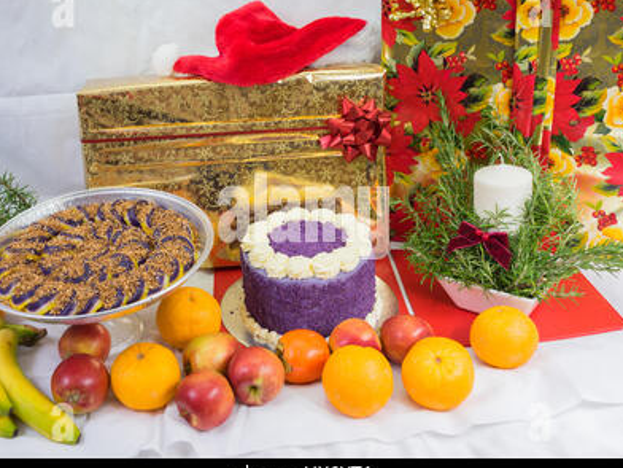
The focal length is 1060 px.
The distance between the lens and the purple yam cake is one hundred twenty-one centimetres.
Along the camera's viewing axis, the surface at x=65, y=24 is one hundred forty-nine centimetres out.
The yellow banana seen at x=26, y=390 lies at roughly one hundred thirteen centimetres from the camera.
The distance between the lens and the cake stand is one hundred twenty-four centimetres.
